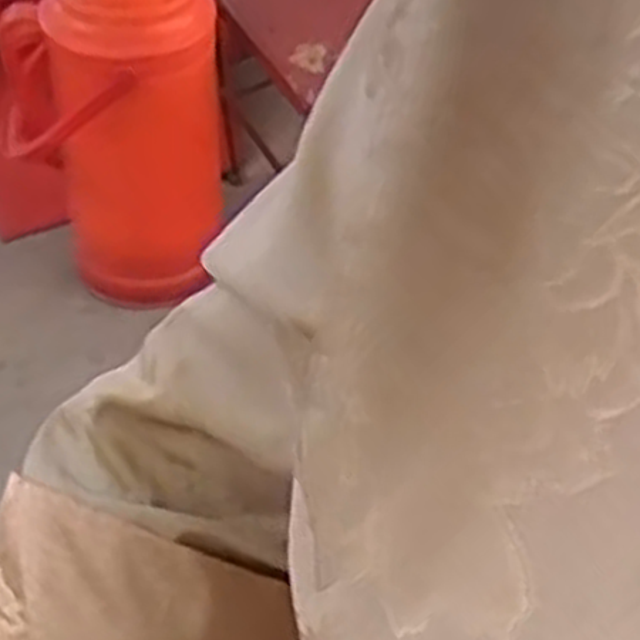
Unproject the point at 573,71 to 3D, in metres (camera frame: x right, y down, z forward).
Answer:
(0.045, -0.044, 0.207)

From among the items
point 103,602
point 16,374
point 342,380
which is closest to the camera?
point 342,380

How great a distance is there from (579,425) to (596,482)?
0.42 inches

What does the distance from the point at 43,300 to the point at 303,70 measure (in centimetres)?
36.8

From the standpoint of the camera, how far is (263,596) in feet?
1.059

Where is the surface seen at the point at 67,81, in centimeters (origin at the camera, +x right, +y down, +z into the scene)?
(-22.8, -21.5, 104.6)

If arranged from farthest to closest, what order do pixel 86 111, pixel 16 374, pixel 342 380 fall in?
pixel 16 374 → pixel 86 111 → pixel 342 380

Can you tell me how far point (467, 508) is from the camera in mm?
194

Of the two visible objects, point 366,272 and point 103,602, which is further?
point 103,602

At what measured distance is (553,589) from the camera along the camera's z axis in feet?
0.599

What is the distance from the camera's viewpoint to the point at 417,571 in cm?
19.3

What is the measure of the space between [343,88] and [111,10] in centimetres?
76.1

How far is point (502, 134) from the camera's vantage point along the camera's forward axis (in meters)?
0.207

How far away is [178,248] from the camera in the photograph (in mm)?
1219

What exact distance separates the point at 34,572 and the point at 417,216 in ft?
0.535

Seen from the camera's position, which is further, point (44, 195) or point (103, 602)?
point (44, 195)

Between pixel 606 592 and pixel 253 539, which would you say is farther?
pixel 253 539

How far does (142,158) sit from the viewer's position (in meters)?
1.081

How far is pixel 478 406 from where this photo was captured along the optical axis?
20.1 centimetres

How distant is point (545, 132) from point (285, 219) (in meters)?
0.094

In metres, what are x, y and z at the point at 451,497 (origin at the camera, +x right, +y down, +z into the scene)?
(0.023, 0.031, 0.196)

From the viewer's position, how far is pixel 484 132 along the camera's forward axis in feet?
0.677

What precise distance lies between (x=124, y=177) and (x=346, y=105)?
0.819 m
